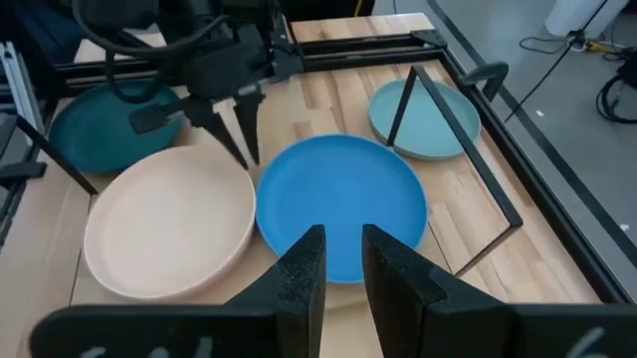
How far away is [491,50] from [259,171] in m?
2.302

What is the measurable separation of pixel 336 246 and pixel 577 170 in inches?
69.96

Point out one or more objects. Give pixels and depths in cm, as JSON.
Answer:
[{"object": "blue plate", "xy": [342, 203], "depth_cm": 38.7}]

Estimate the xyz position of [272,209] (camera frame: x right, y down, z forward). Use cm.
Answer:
(-4.9, 3.3, 37.3)

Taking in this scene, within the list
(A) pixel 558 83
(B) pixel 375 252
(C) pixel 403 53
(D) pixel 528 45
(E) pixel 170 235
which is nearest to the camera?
(B) pixel 375 252

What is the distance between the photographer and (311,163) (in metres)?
0.414

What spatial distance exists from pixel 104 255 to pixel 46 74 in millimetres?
372

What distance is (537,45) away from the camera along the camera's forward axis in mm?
2230

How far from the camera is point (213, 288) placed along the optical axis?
34.3cm

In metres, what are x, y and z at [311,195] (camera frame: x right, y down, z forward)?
(-0.005, 0.018, 0.391)

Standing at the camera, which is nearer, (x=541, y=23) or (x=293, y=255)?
(x=293, y=255)

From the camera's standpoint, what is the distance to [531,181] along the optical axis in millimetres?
475

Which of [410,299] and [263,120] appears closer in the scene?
[410,299]

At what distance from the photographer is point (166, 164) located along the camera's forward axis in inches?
15.69

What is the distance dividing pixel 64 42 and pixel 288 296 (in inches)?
29.89

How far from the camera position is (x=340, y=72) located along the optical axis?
24.83 inches

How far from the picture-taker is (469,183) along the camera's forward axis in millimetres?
487

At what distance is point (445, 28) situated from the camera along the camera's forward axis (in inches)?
91.33
